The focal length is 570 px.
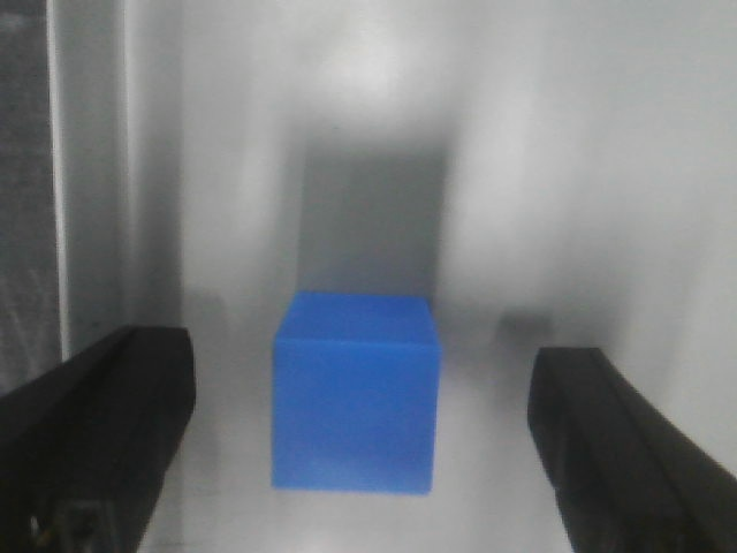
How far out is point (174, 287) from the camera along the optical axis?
14.6 centimetres

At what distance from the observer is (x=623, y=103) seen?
0.137 metres

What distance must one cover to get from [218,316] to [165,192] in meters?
0.033

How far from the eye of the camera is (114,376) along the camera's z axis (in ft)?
0.341

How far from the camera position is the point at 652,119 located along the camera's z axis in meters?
0.138

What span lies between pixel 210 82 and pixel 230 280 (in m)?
0.048

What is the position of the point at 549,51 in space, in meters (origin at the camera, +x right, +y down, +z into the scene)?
(0.045, -0.047, 0.134)

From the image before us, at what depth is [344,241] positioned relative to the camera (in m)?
0.145

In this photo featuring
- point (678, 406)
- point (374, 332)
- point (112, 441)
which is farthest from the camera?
point (678, 406)

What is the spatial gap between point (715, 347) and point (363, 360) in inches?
3.77

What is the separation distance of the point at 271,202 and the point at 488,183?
0.176 feet

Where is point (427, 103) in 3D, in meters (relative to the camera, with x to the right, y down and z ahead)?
(0.018, -0.035, 0.136)

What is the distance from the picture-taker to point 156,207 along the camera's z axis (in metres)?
0.142

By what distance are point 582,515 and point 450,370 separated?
0.061m

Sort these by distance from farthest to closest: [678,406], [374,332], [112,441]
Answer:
1. [678,406]
2. [374,332]
3. [112,441]

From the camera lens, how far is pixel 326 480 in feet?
0.399

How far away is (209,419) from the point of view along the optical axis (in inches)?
6.06

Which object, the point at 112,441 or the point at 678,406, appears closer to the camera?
the point at 112,441

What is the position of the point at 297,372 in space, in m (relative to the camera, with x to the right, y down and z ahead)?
(-0.011, 0.024, 0.117)

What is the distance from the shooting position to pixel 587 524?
8.8 centimetres

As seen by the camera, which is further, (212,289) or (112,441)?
(212,289)
